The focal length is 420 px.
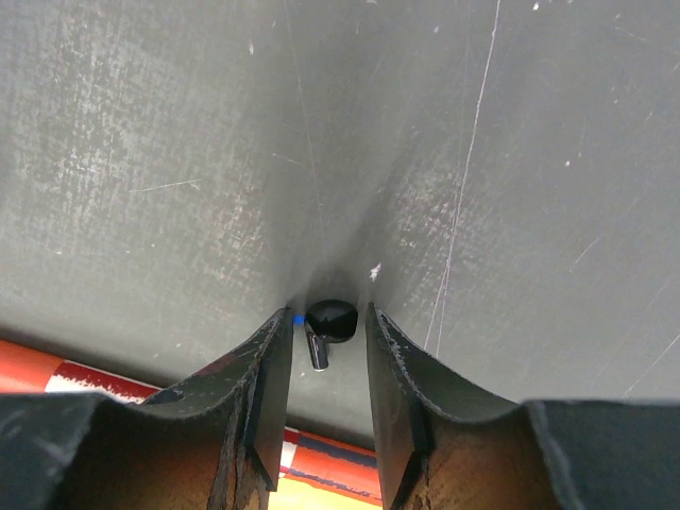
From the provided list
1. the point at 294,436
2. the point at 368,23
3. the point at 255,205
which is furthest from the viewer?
the point at 294,436

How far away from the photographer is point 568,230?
138 mm

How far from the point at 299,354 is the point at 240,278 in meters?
0.038

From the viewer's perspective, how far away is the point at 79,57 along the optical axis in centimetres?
11.4

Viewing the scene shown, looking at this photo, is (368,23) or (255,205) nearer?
(368,23)

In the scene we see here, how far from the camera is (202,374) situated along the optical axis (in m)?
0.086

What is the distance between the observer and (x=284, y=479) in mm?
170

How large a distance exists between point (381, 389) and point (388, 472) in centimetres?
1.8

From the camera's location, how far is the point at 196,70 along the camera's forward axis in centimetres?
11.6

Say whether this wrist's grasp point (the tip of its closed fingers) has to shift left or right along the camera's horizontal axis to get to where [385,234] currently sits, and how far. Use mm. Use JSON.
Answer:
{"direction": "right", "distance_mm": 19}

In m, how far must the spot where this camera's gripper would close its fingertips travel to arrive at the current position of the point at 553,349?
0.088

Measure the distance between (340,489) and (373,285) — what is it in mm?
87

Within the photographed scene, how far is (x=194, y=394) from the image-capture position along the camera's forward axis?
0.238 ft

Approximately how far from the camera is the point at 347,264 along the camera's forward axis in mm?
142

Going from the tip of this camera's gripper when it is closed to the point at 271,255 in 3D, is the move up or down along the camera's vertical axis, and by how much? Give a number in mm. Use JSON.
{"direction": "up", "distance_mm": 21}

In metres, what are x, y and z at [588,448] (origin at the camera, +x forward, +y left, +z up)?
(0.032, -0.019, -0.015)

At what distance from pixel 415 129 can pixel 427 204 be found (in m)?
0.024

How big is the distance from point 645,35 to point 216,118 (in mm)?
123

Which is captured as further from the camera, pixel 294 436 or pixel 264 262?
pixel 294 436

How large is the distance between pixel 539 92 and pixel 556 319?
0.081 meters

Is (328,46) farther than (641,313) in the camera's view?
No

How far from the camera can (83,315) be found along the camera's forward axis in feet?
0.489

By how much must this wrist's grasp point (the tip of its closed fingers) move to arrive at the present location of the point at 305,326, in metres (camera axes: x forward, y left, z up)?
(0.002, 0.009, -0.004)

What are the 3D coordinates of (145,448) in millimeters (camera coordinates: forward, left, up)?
(39, 18, -18)

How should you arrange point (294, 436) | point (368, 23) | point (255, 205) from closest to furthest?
point (368, 23)
point (255, 205)
point (294, 436)

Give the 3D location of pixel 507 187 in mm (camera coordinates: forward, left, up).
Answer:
(132, -53, 23)

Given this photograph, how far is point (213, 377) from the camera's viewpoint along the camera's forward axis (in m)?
0.083
